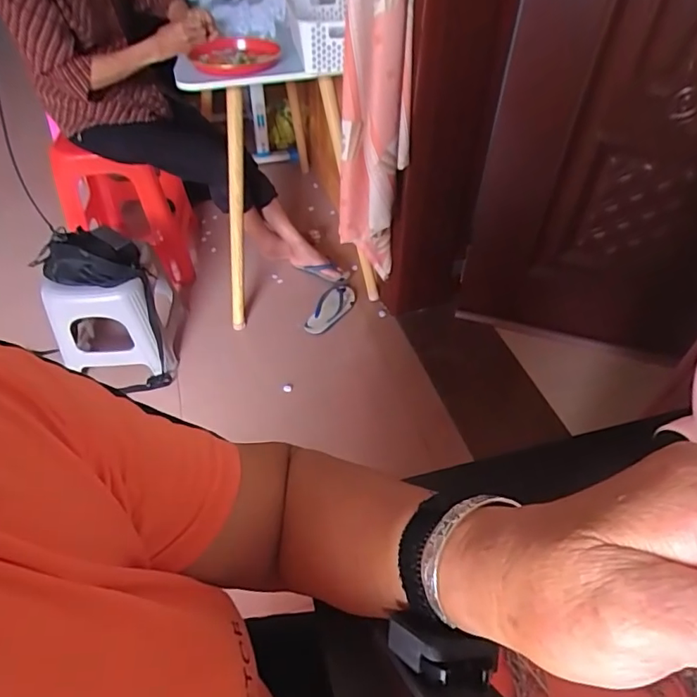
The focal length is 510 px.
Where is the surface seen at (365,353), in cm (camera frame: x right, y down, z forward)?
(5.7, 1.8, 168.5)

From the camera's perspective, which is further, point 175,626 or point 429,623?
point 175,626

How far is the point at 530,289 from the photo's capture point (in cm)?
156.6

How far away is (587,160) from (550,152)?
9.7 cm

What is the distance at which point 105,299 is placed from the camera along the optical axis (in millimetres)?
1253

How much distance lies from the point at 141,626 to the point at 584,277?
150.7cm

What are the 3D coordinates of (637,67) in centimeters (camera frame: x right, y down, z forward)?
(59.7, -58.0, 104.6)

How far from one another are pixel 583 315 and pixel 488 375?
1.096 ft

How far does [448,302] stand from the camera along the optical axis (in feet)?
5.534

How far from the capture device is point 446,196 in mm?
1424

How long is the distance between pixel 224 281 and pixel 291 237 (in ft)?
0.941

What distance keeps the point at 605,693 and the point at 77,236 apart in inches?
52.50

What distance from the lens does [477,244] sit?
1.553 m

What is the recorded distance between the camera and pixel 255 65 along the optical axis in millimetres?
1140

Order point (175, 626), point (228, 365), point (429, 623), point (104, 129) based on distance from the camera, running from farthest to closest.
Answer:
point (228, 365) > point (104, 129) > point (175, 626) > point (429, 623)

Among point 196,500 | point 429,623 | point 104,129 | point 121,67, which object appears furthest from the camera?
point 104,129

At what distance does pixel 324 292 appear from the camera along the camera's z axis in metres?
1.766

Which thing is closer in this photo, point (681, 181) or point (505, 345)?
point (681, 181)

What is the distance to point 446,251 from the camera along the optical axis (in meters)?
1.565

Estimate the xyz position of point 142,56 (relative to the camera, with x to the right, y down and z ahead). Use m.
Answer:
(-0.458, -0.649, 1.125)

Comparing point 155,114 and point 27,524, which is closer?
point 27,524

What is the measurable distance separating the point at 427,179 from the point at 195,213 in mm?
1025

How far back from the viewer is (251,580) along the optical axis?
1.156 feet
